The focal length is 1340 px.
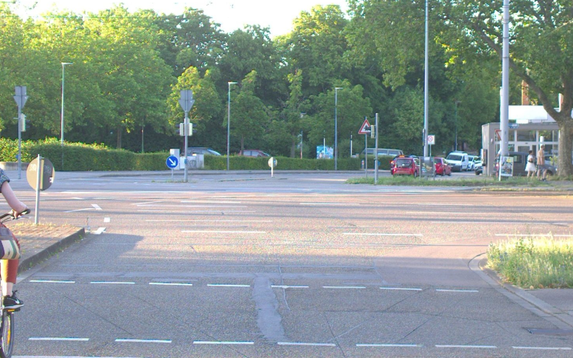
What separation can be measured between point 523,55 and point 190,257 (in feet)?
188

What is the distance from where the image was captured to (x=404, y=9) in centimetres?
6613

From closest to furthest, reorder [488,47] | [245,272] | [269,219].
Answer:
[245,272], [269,219], [488,47]

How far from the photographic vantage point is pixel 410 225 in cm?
2753

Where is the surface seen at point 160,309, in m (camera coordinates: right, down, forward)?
(-1.29, 1.33, 13.71)

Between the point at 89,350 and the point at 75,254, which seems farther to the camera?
the point at 75,254

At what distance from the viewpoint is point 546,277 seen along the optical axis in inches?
660

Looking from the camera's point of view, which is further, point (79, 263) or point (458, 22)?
point (458, 22)

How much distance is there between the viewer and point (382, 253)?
70.5ft

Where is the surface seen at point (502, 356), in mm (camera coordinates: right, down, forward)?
(1792, 1455, 11134)

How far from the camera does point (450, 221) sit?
94.3 feet

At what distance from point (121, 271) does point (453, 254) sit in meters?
6.34

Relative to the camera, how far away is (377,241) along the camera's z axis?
24.1 meters

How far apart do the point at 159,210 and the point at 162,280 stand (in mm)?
14579

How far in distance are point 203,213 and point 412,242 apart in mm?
7178

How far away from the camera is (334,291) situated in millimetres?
15676

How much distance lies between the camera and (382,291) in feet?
52.3

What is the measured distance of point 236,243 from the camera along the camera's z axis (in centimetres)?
2273

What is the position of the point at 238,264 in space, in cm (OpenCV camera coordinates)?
(-68, 118, 1878)

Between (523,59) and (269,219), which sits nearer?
(269,219)

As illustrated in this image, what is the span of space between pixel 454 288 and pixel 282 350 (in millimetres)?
5764

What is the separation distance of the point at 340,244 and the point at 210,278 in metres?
6.83

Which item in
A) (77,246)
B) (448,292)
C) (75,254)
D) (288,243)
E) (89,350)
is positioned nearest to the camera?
(89,350)
